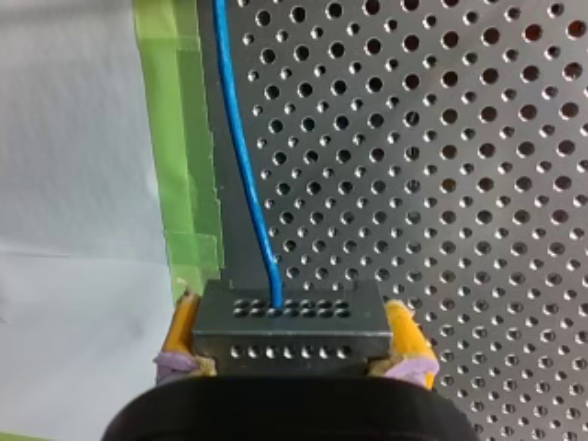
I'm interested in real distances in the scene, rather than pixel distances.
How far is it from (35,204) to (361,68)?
0.269 m

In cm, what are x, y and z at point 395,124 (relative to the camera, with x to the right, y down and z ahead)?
(5.8, -5.5, 31.9)

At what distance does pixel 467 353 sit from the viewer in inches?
14.42

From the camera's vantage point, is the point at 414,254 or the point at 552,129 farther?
the point at 414,254

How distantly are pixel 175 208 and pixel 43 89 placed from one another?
0.393 feet

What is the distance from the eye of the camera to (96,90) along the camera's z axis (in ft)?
1.186

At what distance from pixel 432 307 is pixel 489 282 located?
3.9 centimetres

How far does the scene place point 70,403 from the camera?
48.8 cm

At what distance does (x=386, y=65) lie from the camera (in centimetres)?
30.8

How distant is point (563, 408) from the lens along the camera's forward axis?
0.365 metres

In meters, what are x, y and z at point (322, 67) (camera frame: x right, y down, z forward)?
(0.016, -0.087, 0.318)

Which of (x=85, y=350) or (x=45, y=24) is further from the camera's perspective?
(x=85, y=350)

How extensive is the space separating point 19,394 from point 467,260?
419 millimetres

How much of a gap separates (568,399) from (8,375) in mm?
466

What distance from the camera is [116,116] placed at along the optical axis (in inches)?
14.33

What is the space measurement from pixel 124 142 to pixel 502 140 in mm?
236

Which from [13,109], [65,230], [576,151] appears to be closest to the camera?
[576,151]

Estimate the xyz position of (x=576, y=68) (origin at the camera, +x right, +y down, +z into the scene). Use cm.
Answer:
(14.5, -7.8, 29.0)

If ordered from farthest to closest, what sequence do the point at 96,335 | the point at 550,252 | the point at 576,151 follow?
the point at 96,335, the point at 550,252, the point at 576,151

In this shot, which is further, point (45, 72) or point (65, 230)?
point (65, 230)

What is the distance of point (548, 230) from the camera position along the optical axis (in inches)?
12.68

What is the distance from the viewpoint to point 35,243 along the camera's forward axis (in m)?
0.438

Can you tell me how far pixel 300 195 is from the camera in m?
0.350
